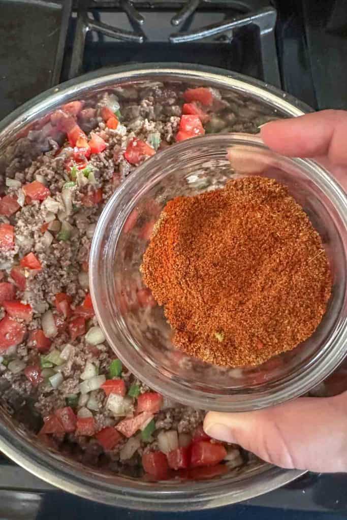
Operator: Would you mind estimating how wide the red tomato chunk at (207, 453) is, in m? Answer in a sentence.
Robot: Width-wise, the red tomato chunk at (207, 453) comes in at 0.022 meters.
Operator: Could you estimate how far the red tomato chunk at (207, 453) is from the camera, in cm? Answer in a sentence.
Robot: The estimated depth of the red tomato chunk at (207, 453) from the camera is 48.5 centimeters.
